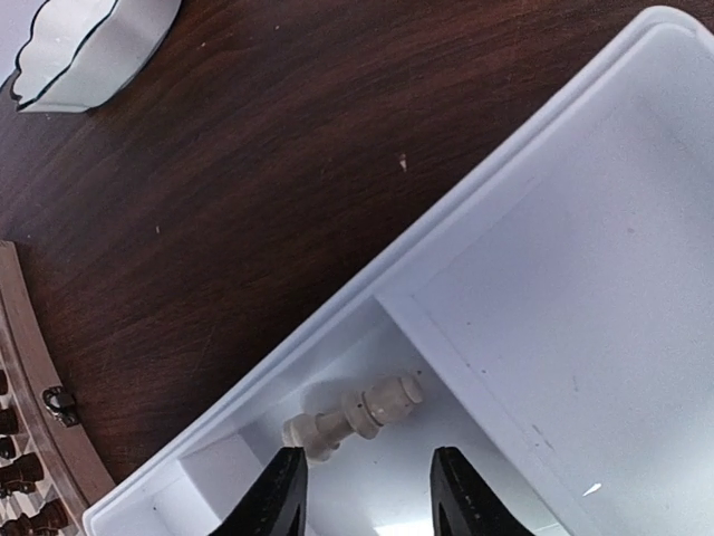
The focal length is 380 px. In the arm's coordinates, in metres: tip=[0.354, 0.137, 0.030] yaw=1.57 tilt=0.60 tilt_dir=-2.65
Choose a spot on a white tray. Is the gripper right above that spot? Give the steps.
White tray: at (547, 298)
Spot straight below the gripper: (386, 446)
Error right in the image ≈ 0.049 m
Error up in the image ≈ 0.045 m
Image right, in the arm's axes = (cos(yaw), sin(yaw)) = (cos(1.57), sin(1.57)) = (0.001, 1.000)
Image up, in the arm's axes = (-sin(yaw), cos(yaw)) = (-1.000, 0.001)
Move = error right * image right + error up * image up = 0.049 * (0.001, 1.000) + 0.045 * (-1.000, 0.001) = (-0.045, 0.049) m
Target = tip + move = (0.354, 0.137) + (-0.045, 0.049) = (0.309, 0.186) m
Length of the move = sqrt((-0.045)^2 + 0.049^2) = 0.067 m
Lined up (within 0.02 m)? 0.067 >= 0.02, so no
